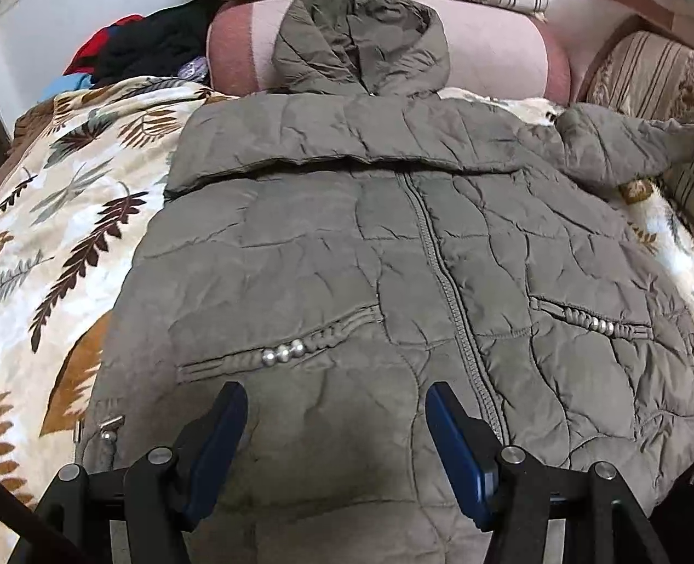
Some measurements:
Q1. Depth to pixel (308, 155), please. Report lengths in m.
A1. 0.302 m

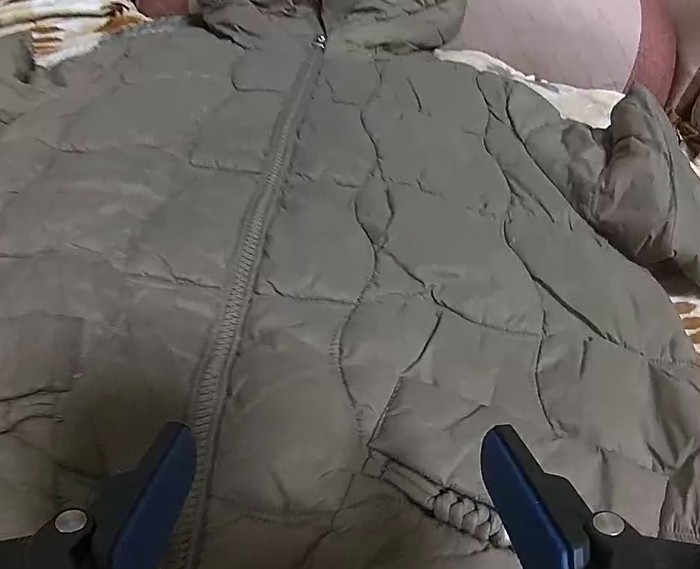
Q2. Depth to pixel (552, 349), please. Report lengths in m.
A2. 0.209 m

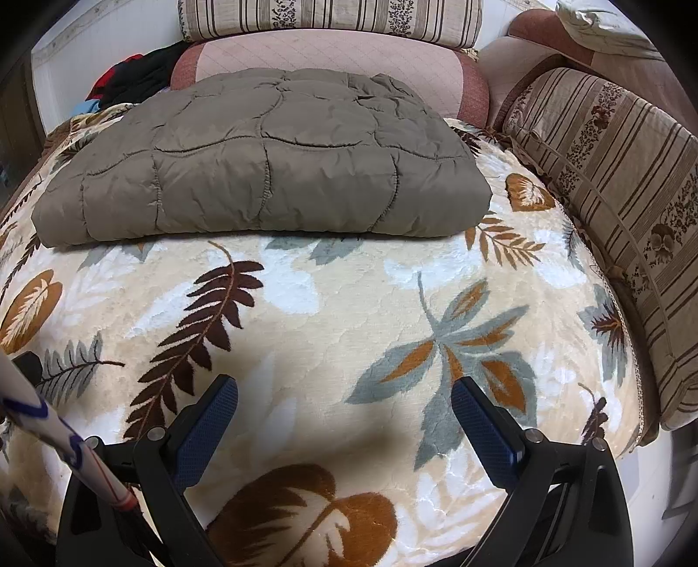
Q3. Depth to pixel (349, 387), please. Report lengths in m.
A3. 0.168 m

